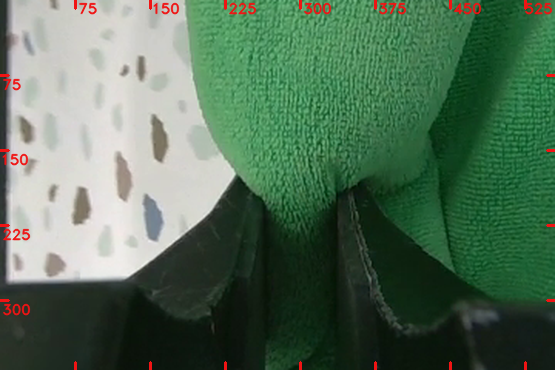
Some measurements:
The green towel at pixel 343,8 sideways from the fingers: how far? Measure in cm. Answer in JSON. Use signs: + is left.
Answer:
{"left_cm": -0.7}
